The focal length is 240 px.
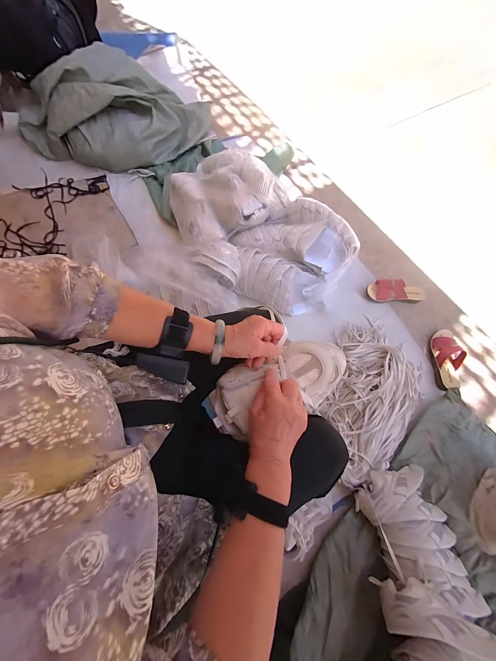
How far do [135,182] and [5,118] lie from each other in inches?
25.94

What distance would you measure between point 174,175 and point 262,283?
0.525 m

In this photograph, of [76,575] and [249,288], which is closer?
[76,575]

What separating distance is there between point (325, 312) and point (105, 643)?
92.0 centimetres

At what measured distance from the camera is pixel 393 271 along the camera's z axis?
1042mm

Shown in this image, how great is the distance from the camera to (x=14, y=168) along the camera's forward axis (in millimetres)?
1145

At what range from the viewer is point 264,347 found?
0.359 meters

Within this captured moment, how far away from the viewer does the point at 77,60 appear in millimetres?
987

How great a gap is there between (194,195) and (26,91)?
1.487 m

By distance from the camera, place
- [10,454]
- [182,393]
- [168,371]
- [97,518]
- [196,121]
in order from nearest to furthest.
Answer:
[10,454] < [97,518] < [168,371] < [182,393] < [196,121]

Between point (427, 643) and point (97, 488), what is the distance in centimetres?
80.3

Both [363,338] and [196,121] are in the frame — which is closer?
[363,338]

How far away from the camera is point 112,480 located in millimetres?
181

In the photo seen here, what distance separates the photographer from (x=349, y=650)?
0.621m

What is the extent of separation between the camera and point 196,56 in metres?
1.551

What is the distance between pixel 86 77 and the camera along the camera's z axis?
0.989 m

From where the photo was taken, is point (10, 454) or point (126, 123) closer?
point (10, 454)

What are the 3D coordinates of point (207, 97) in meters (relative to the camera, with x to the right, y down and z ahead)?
(-0.234, -1.337, 1.378)

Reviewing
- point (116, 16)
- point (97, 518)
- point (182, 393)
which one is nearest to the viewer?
point (97, 518)

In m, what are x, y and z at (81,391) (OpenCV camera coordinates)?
(-0.146, 0.053, 0.210)

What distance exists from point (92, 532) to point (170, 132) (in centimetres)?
139.0

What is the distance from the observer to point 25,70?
1087 mm

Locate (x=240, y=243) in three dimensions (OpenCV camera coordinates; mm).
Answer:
(-29, -321, 882)
